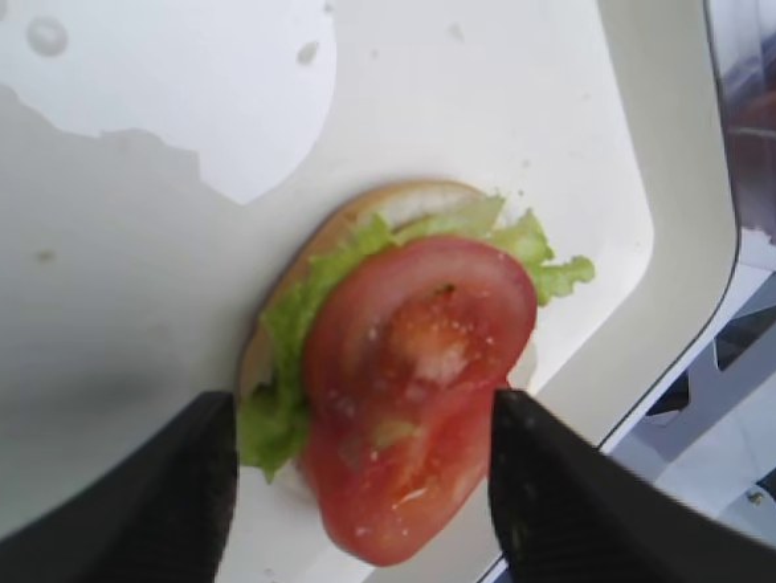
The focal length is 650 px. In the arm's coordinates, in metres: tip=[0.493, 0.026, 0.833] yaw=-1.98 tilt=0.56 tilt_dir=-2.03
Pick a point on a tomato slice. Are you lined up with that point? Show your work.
Tomato slice: pixel (417, 386)
Going straight down, the gripper lands at: (313, 389)
Gap right in the image ≈ 0.024 m
Gap up in the image ≈ -0.005 m
Image right, in the arm's axes = (cos(yaw), sin(yaw)) = (cos(-1.98), sin(-1.98)) = (-0.398, -0.917)
Image up, in the arm's axes = (-sin(yaw), cos(yaw)) = (0.917, -0.398)
Move = gap right · image right + gap up · image up = 0.024 · (-0.398, -0.917) + (-0.005) · (0.917, -0.398) = (-0.014, -0.020) m
Target = tip + move = (0.493, 0.026) + (-0.014, -0.020) = (0.479, 0.006) m
Length of the move = √((-0.014)² + (-0.020)²) = 0.024 m
Lined up (within 0.02 m)? 0.024 ≥ 0.02, so no
